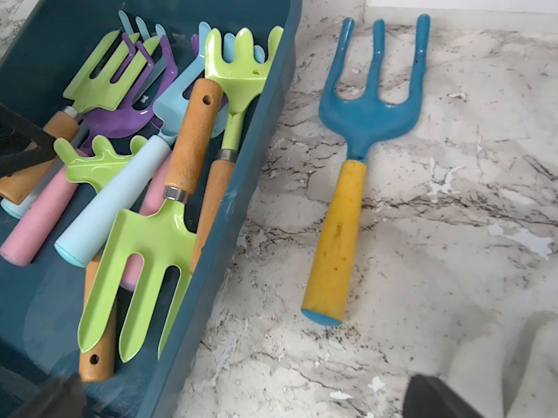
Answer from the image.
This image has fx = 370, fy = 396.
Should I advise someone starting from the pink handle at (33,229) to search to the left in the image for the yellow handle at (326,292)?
No
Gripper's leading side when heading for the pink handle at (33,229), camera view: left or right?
Left
